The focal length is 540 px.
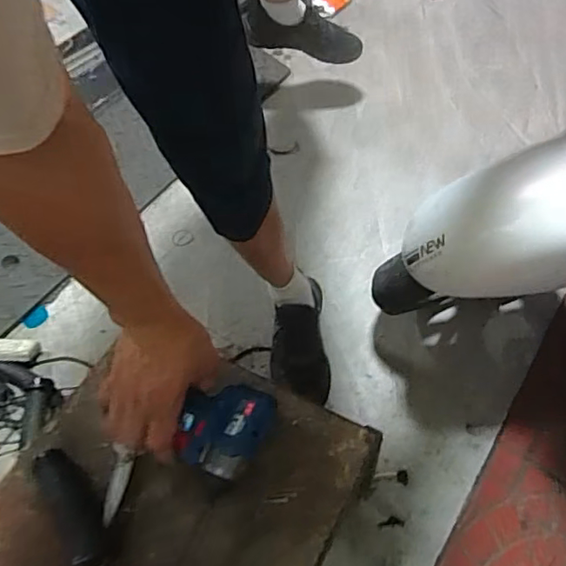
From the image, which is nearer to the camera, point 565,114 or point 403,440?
point 403,440

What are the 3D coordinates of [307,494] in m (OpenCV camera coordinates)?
(0.033, 0.230, 0.604)

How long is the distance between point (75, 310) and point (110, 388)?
24.82 inches

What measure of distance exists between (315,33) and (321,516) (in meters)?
1.045

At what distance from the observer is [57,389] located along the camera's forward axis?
3.568 feet

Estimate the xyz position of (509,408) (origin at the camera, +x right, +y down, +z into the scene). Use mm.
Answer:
(426, 234, 949)

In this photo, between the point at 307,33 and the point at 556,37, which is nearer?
the point at 307,33

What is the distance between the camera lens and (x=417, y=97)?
4.610ft

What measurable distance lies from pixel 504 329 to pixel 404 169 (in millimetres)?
475

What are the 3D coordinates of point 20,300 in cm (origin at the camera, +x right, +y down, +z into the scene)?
(-50.6, 3.1, 120.6)

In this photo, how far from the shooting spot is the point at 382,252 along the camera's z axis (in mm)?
1164

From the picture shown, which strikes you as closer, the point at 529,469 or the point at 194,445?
the point at 194,445

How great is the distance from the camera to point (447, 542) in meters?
0.870

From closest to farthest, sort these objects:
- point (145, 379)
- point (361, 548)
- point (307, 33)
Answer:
point (145, 379), point (361, 548), point (307, 33)

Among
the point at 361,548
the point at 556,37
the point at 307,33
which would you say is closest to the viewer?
the point at 361,548

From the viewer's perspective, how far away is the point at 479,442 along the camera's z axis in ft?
3.066

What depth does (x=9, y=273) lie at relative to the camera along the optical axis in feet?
3.981

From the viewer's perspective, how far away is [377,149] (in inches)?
52.33

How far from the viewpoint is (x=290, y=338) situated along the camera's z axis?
3.273 feet

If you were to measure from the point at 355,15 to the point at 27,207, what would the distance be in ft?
4.842

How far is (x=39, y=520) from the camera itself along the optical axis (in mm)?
613

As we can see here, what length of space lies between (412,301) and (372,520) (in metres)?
0.376
